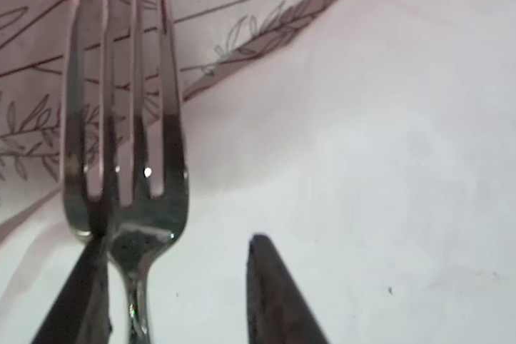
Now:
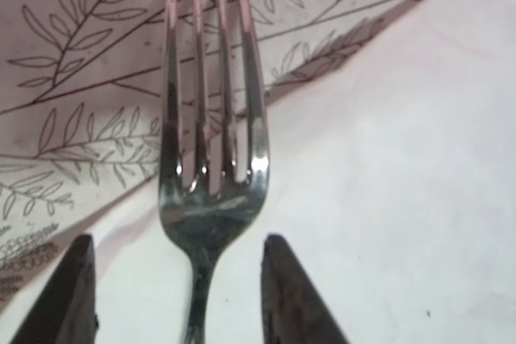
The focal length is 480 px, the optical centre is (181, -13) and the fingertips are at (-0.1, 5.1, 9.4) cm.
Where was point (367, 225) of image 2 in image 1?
[324, 208]
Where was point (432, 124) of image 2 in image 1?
[393, 99]
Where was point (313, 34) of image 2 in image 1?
[260, 6]
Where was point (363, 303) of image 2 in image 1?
[324, 285]
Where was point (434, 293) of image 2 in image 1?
[395, 270]
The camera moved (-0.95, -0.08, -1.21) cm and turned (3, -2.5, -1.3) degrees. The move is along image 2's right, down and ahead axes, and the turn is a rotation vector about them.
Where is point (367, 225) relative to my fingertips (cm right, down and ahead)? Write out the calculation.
Same point in image 1: (324, 208)
Lens distortion: small
Without the rotation = (324, 208) rotated by (-3, 2.5, 1.3) degrees = (346, 246)
Disparity in x = 346 - 367 = -21 px
Pixels from centre = 346 - 181 = 165 px
Depth = (focal length * move right - pixels from centre * move ahead) / disparity = (480 * (-0.95) - 165 * (-1.21)) / (-21) = (-456 - (-199.65)) / (-21) = -256.35 / (-21) = 12.2 cm
Right of the camera: about 4.7 cm
Down from the camera: about 5.7 cm
Offset = (right, down, depth) - fingertips = (4.7, 5.7, 12.2) - (-0.1, 5.1, 9.4) = (4.8, 0.6, 2.8) cm
Would the fingertips close on that exact spot? no
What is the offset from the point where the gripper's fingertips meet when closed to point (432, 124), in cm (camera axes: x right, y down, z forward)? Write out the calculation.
Same point in image 1: (393, 99)
Lens distortion: small, but non-square pixels can throw off triangulation
Depth by eye: about 11.9 cm
Right of the camera: about 6.3 cm
Down from the camera: about 3.2 cm
Offset = (right, down, depth) - fingertips = (6.3, 3.2, 11.9) - (-0.1, 5.1, 9.4) = (6.4, -1.9, 2.5) cm
Would the fingertips close on that exact spot? no
